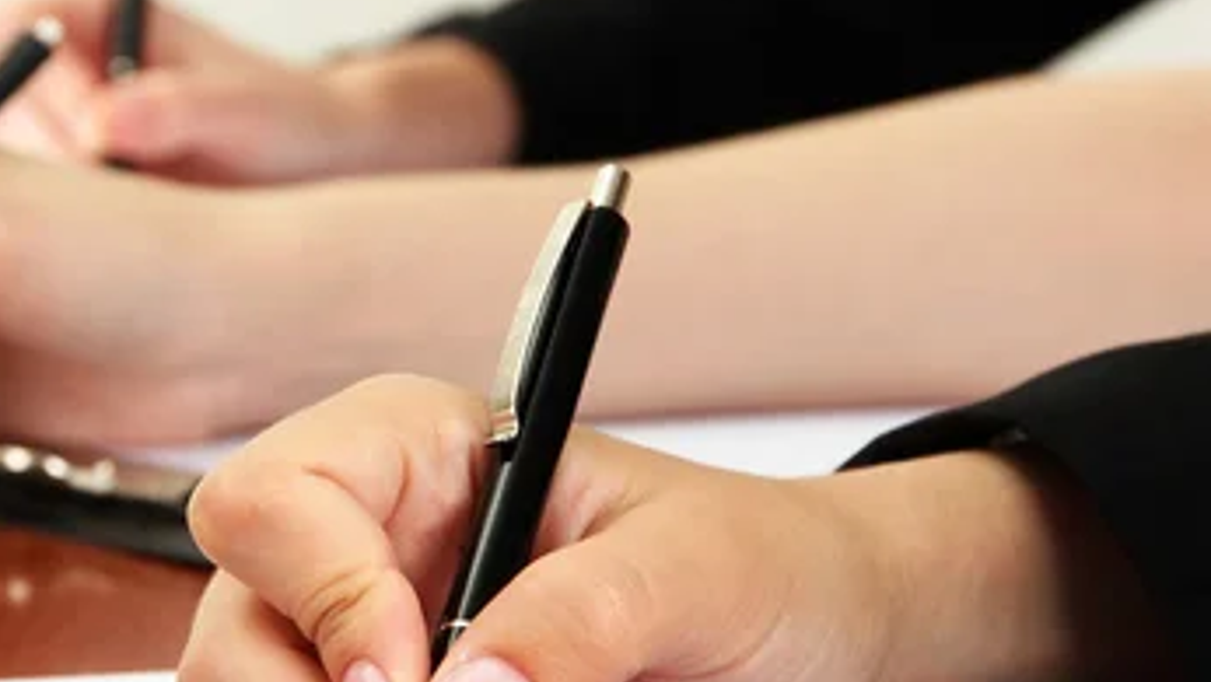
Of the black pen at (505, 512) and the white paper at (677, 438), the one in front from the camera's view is the black pen.
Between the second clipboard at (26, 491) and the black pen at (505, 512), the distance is 0.4m.
